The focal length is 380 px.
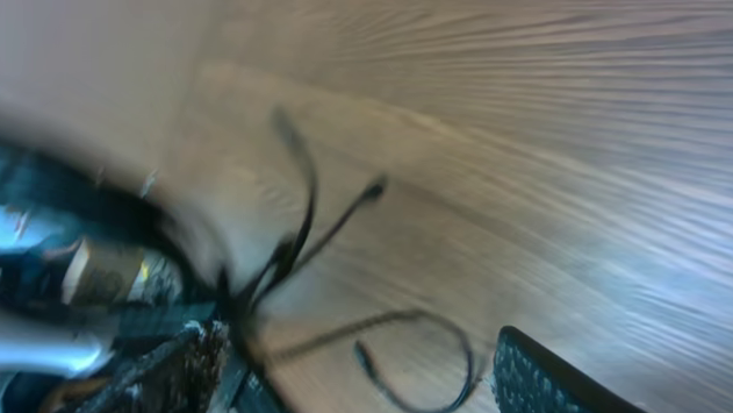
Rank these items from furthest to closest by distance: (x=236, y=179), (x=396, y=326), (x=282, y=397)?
(x=236, y=179) → (x=282, y=397) → (x=396, y=326)

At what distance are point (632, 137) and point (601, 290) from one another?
0.115 meters

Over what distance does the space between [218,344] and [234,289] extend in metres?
0.526

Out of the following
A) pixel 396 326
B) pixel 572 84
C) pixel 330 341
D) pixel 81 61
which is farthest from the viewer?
pixel 81 61

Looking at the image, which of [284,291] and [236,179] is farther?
[236,179]

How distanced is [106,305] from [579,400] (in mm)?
488

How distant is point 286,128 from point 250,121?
0.119m

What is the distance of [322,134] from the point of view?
1.725 feet

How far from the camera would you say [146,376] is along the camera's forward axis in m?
0.066

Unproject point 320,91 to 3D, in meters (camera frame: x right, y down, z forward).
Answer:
(-0.069, -0.170, 0.555)

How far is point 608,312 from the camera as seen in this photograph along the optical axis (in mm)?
264

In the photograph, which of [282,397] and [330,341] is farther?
[282,397]

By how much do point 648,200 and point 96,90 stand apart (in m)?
0.998

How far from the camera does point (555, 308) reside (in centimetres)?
28.5

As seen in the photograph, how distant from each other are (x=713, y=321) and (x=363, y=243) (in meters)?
0.294

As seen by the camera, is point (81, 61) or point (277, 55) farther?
point (81, 61)

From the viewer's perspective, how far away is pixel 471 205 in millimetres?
352

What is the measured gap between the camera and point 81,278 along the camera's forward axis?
408mm

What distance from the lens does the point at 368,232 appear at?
0.427 meters

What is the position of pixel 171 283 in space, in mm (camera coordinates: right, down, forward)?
(-254, 100, 486)

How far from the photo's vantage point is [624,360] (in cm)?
25.1

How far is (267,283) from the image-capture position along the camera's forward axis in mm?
525

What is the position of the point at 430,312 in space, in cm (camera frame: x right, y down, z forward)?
(6.0, 9.9, 35.3)
